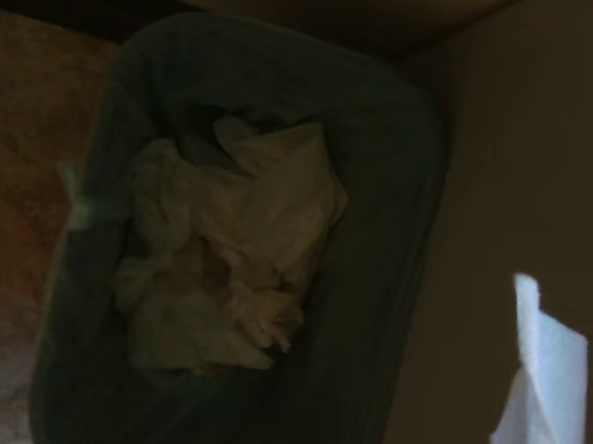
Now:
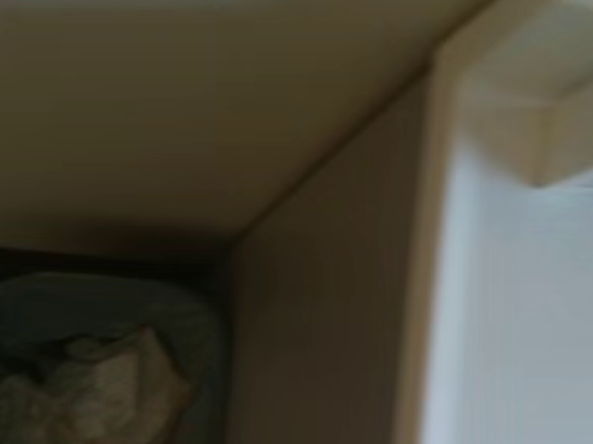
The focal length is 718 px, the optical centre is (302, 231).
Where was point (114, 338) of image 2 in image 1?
[276, 124]
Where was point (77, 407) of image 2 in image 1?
[226, 192]
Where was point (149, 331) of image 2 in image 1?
[321, 123]
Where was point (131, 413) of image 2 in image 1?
[283, 212]
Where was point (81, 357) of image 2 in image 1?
[234, 138]
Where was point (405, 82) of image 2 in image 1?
out of view
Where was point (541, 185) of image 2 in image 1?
out of view
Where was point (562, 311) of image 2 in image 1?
out of view
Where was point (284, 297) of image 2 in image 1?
out of view
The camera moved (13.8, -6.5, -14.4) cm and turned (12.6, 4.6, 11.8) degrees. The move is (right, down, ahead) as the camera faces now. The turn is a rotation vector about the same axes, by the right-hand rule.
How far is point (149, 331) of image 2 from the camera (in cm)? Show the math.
In image 1: (321, 123)
Lens distortion: small
Without the rotation = (321, 123) rotated by (-12.6, -4.6, -11.8) degrees = (257, 285)
Parallax in x = 257 − 149 = 108 px
Pixels from centre = 257 − 302 = -45 px
Depth = (focal length × move right − pixels from centre × move ahead) / parallax = (718 × 13.8 − (-45) × (-14.4)) / 108 = (9908.4 − 648) / 108 = 9260.4 / 108 = 85.7 cm
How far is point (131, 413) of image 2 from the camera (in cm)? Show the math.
In image 1: (283, 212)
Lens distortion: small
Without the rotation = (283, 212) rotated by (-12.6, -4.6, -11.8) degrees = (237, 381)
Parallax in x = 237 − 131 = 106 px
Pixels from centre = 237 − 302 = -65 px
Depth = (focal length × move right − pixels from centre × move ahead) / parallax = (718 × 13.8 − (-65) × (-14.4)) / 106 = (9908.4 − 936) / 106 = 8972.4 / 106 = 84.6 cm
